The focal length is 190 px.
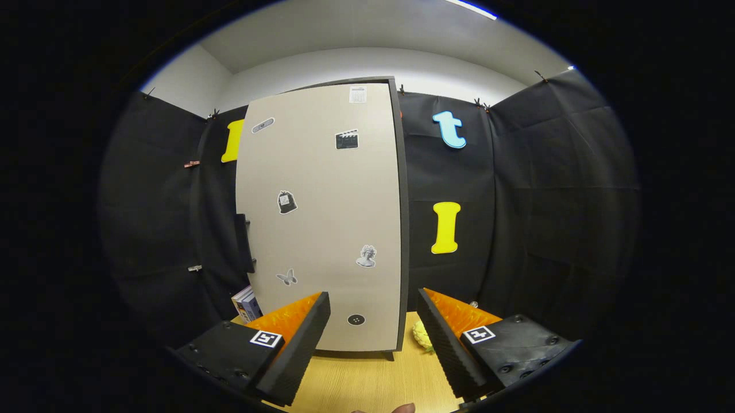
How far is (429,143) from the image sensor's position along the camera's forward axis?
873 mm

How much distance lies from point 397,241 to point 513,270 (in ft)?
2.909

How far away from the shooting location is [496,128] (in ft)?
2.808

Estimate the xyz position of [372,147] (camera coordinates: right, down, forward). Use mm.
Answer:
(0, -120, 279)

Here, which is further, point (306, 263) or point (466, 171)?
point (466, 171)

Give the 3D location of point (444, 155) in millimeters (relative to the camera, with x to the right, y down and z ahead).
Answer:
(375, -351, 883)

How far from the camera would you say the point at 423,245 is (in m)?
0.896

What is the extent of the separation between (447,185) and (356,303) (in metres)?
0.801

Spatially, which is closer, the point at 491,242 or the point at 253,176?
the point at 253,176

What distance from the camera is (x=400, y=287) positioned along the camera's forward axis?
0.969ft

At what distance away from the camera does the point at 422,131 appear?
0.866 metres

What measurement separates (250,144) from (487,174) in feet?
3.580

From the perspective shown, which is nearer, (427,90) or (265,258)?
(265,258)

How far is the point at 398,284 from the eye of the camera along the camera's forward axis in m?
0.295

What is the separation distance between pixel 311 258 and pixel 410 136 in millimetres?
836

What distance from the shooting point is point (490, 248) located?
918 mm

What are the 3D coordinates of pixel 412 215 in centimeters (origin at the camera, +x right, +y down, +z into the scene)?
(18.9, 0.7, 88.5)

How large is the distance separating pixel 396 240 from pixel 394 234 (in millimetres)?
11

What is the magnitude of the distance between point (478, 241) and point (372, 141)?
35.96 inches

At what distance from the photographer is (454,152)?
34.89 inches

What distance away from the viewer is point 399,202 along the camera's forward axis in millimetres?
286
